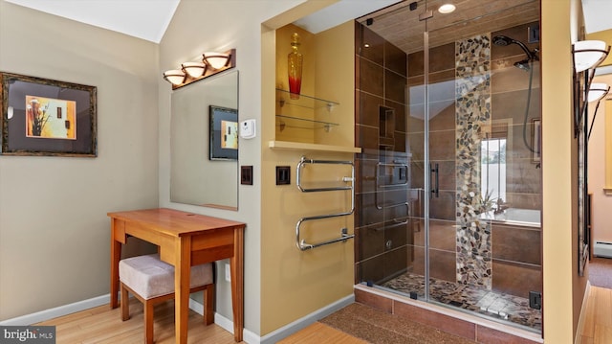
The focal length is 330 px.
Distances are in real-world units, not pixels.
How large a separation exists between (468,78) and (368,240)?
1.90 m

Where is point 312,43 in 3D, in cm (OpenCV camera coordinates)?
(6, -122, 312)

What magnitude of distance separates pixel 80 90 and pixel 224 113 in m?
1.24

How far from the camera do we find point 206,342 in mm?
2186

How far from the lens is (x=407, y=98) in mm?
3348

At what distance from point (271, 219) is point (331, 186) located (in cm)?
67

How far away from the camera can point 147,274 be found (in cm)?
212

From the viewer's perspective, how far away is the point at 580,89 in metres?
2.38

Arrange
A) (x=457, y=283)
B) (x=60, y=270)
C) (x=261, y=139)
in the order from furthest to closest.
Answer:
(x=457, y=283) → (x=60, y=270) → (x=261, y=139)

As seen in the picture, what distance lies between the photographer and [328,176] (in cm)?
262

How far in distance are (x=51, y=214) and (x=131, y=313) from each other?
3.26ft

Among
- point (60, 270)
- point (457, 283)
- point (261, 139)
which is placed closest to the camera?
point (261, 139)

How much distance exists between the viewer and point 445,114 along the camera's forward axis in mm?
3316

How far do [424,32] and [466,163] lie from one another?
134cm

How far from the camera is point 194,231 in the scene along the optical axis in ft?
6.39

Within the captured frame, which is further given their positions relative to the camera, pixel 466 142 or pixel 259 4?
pixel 466 142

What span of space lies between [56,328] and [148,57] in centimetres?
233

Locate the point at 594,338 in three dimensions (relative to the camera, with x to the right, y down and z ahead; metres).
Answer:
(2.01, 1.16, 2.28)

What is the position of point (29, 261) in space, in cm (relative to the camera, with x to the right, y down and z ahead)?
(-207, 66, 245)

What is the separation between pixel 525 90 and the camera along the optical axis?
286cm

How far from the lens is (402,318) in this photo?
2.53 metres

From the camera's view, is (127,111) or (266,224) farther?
(127,111)

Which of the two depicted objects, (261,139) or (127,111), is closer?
(261,139)
